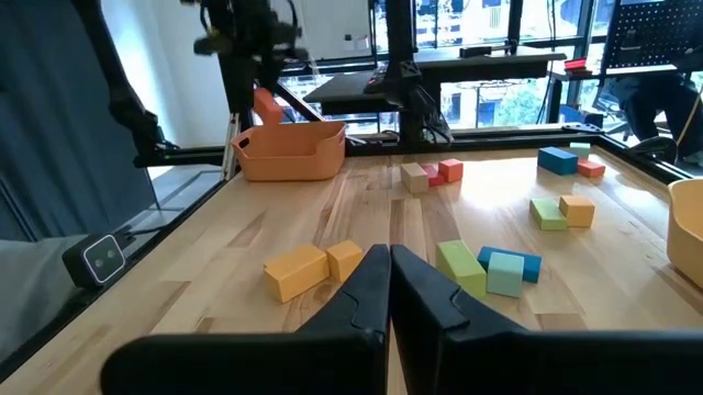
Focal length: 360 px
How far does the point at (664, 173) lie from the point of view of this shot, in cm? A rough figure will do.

53

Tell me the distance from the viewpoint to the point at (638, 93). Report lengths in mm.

2459

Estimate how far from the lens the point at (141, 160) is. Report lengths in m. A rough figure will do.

0.82

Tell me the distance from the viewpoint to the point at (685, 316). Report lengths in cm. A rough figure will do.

30

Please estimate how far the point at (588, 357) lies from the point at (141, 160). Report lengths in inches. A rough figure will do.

37

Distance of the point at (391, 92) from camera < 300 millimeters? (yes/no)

No

